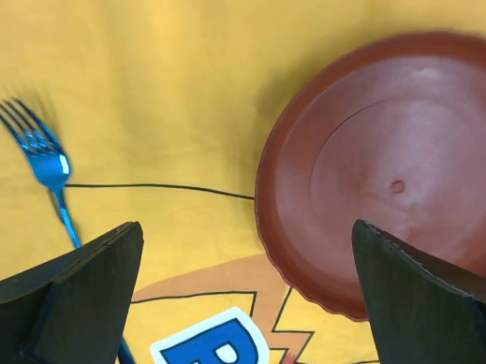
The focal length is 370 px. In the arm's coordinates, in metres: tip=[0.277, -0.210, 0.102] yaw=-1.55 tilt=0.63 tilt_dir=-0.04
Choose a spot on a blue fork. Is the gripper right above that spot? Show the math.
Blue fork: at (42, 155)
Spot straight below the gripper: (242, 181)
Gap right in the image ≈ -0.123 m
Gap up in the image ≈ 0.020 m
Image right, in the arm's axes = (cos(yaw), sin(yaw)) = (cos(-1.55), sin(-1.55)) = (0.021, -1.000)
Image up, in the arm's axes = (-sin(yaw), cos(yaw)) = (1.000, 0.021)
Move = gap right * image right + gap up * image up = -0.123 * (0.021, -1.000) + 0.020 * (1.000, 0.021) = (0.017, 0.123) m
Target = tip + move = (0.277, -0.210) + (0.017, 0.123) = (0.294, -0.087) m
Distance to move = sqrt(0.017^2 + 0.123^2) = 0.124 m
Lined up (within 0.02 m)? 0.124 >= 0.02, so no
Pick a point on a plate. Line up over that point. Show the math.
Plate: at (407, 174)
Spot straight below the gripper: (242, 181)
Gap right in the image ≈ 0.102 m
Gap up in the image ≈ 0.005 m
Image right, in the arm's axes = (cos(yaw), sin(yaw)) = (cos(-1.55), sin(-1.55)) = (0.021, -1.000)
Image up, in the arm's axes = (-sin(yaw), cos(yaw)) = (1.000, 0.021)
Move = gap right * image right + gap up * image up = 0.102 * (0.021, -1.000) + 0.005 * (1.000, 0.021) = (0.007, -0.102) m
Target = tip + move = (0.277, -0.210) + (0.007, -0.102) = (0.284, -0.312) m
Distance to move = sqrt(0.007^2 + (-0.102)^2) = 0.102 m
Lined up before moving (within 0.02 m)? 0.102 >= 0.02, so no
